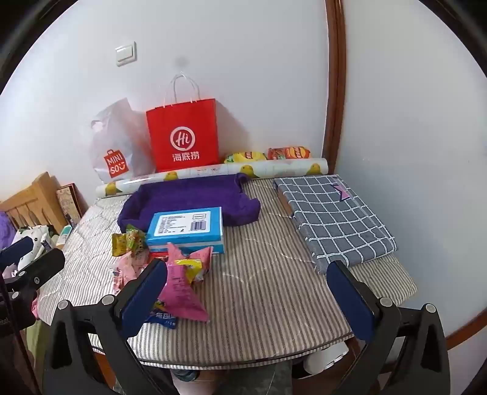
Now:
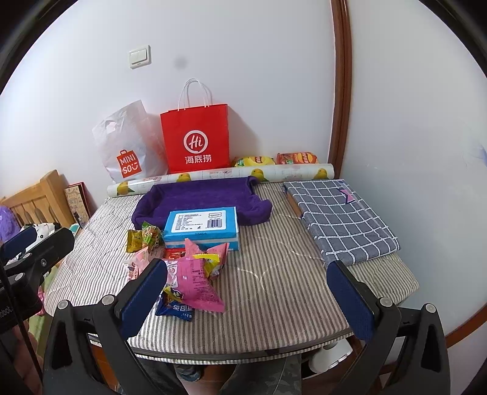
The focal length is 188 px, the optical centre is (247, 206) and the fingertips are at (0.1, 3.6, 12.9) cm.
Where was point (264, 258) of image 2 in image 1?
[251, 261]
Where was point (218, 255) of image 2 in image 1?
[201, 260]
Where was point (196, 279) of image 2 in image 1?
[176, 287]
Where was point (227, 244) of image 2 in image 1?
[211, 248]
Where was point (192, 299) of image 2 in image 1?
[174, 307]
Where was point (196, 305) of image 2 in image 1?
[179, 313]
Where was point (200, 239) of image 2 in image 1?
[183, 243]
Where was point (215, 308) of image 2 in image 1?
[197, 317]
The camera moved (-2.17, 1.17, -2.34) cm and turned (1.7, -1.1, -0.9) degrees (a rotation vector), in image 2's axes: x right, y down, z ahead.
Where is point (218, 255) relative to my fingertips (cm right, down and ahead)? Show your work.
Same point in image 1: (201, 260)
Lens distortion: too large to triangulate
Depth by eye ≈ 31.1 cm
Right of the camera = (x - centre x) * depth / focal length = (218 - 247) * 31.1 / 188 = -4.8 cm
Down from the camera = (y - centre y) * depth / focal length = (255 - 206) * 31.1 / 188 = 8.1 cm
Offset = (right, down, depth) - fingertips = (-4.8, 8.1, 31.1) - (0.1, 3.6, 12.9) = (-4.9, 4.5, 18.2) cm
Is that point where the fingertips would close? no
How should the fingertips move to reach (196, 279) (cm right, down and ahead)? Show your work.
Same point in image 1: (176, 287)
Lens distortion: too large to triangulate
Depth by eye ≈ 26.4 cm
Right of the camera ≈ -7.8 cm
Down from the camera ≈ 11.2 cm
Offset = (right, down, depth) - fingertips = (-7.8, 11.2, 26.4) - (0.1, 3.6, 12.9) = (-7.9, 7.6, 13.5) cm
Is that point where the fingertips would close? no
